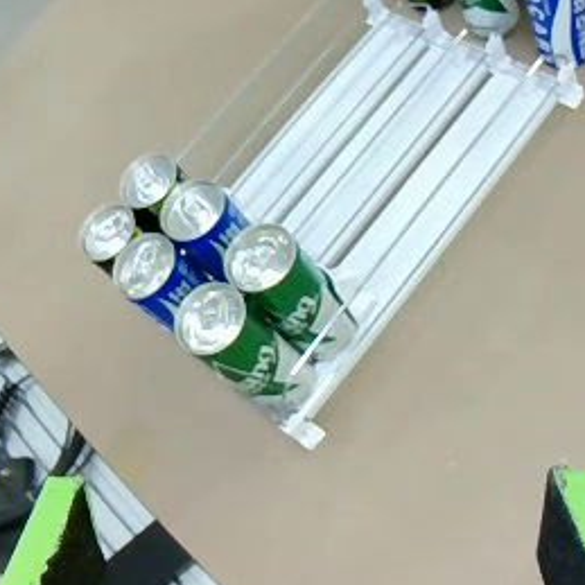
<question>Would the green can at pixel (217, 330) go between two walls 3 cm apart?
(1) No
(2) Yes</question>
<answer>1</answer>
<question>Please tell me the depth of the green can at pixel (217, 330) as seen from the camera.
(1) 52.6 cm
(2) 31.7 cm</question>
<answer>1</answer>
